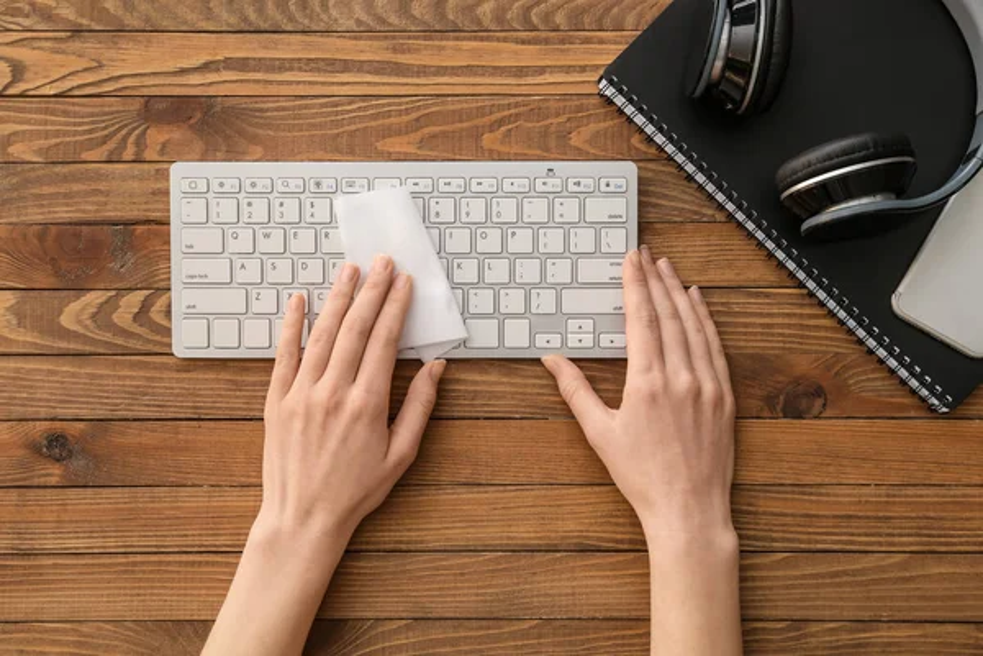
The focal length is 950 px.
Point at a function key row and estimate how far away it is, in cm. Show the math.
Pixel: (410, 184)
Edges: (181, 184), (626, 184)
Apparent span = 626 - 181 = 445 px
Real span ≈ 27.5 cm
Distance = focal length * real span / apparent span = 950 * 27.5 / 445 = 58.7 cm
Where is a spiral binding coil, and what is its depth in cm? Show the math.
Pixel: (779, 246)
Edges: (602, 79), (949, 410)
Apparent span = sqrt((949 - 602)^2 + (410 - 79)^2) = 480 px
Real span ≈ 29.6 cm
Distance = focal length * real span / apparent span = 950 * 29.6 / 480 = 58.6 cm
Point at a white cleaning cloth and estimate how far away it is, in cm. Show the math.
Pixel: (410, 258)
Edges: (362, 194), (451, 348)
Apparent span = sqrt((451 - 362)^2 + (348 - 194)^2) = 178 px
Real span ≈ 10.8 cm
Distance = focal length * real span / apparent span = 950 * 10.8 / 178 = 57.6 cm
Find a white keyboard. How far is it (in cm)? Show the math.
Pixel: (469, 218)
Edges: (171, 248), (633, 248)
Apparent span = 633 - 171 = 462 px
Real span ≈ 28.5 cm
Distance = focal length * real span / apparent span = 950 * 28.5 / 462 = 58.6 cm
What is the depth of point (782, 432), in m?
0.59
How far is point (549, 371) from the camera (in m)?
0.59
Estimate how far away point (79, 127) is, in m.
0.60
